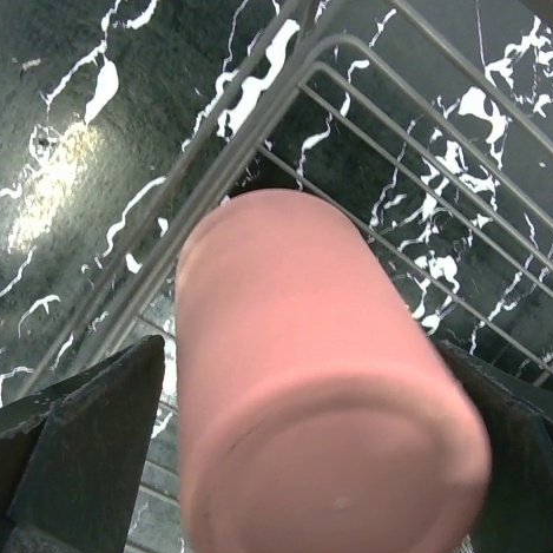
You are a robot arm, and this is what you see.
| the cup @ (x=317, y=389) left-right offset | Right by 0.005 m. |
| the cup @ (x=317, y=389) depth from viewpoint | 0.079 m. |
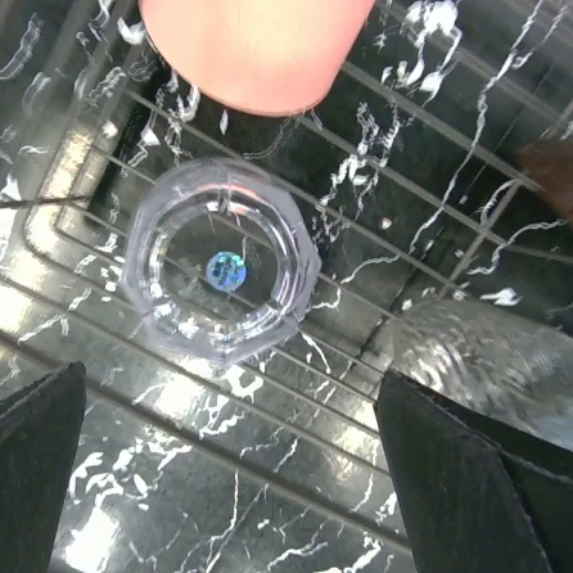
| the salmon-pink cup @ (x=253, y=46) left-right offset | Right by 0.009 m. |
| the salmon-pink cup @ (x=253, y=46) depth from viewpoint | 0.175 m. |
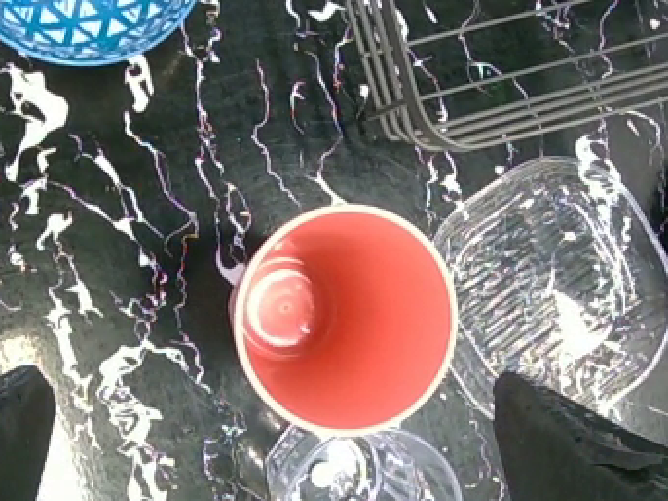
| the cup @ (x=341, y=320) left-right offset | Right by 0.031 m. |
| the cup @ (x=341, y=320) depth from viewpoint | 0.401 m. |
